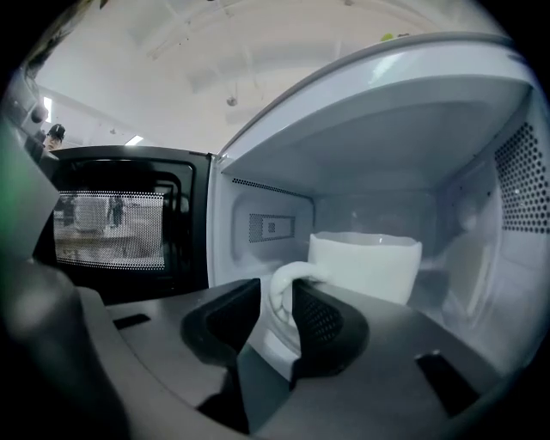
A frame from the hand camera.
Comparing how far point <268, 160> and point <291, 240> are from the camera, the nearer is point <268, 160>.
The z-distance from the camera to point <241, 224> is 8.1 in.
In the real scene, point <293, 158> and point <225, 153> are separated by 3.8 in, point to point.
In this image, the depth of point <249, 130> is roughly 4.6 in.
